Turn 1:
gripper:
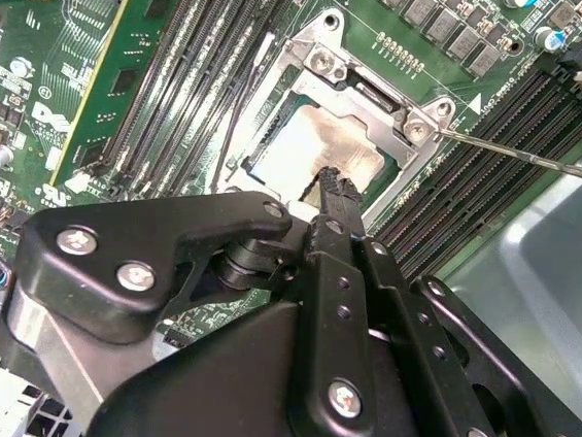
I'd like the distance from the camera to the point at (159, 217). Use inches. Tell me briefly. Approximately 3.4 inches.
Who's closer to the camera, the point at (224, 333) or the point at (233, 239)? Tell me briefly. Going with the point at (224, 333).
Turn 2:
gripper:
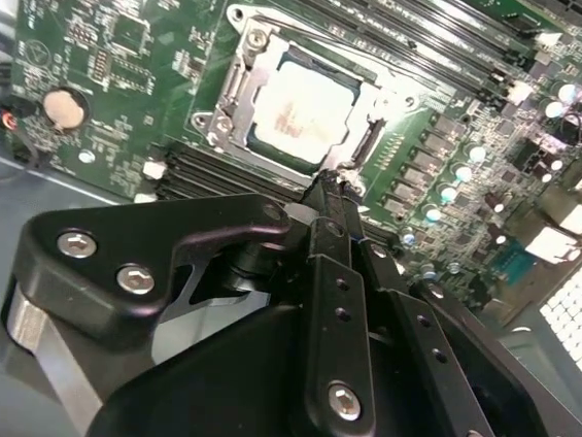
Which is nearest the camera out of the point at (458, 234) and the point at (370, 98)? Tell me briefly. The point at (370, 98).
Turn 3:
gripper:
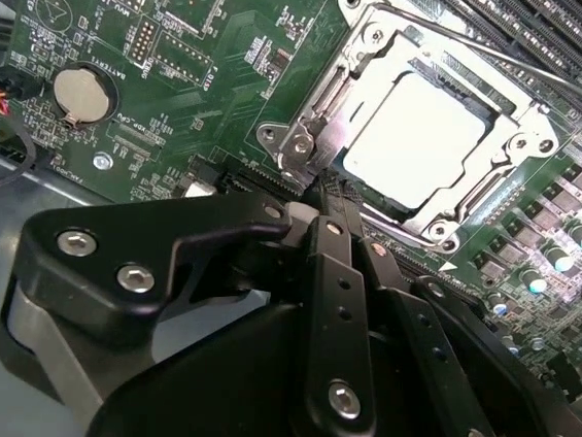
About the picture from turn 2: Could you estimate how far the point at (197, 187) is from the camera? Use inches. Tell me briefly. The camera is 9.2 inches from the point at (197, 187).
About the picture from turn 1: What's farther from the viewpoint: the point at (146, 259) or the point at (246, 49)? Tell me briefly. The point at (246, 49) is farther.
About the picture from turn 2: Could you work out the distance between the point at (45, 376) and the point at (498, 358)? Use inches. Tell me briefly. I get 3.9 inches.
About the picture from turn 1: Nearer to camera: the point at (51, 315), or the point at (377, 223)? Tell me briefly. The point at (51, 315) is nearer the lens.
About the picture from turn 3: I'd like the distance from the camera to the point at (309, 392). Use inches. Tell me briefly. 2.4 inches from the camera.
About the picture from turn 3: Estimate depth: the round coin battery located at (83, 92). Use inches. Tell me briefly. About 5.9 inches.
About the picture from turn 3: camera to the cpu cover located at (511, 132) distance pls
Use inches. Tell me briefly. 5.9 inches from the camera.
